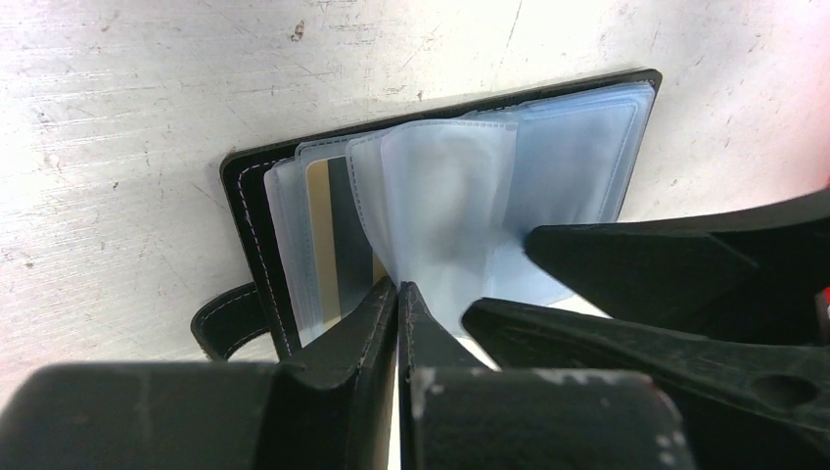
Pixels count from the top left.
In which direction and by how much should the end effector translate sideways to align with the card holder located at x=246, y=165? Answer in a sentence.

I'd say 37 mm left.

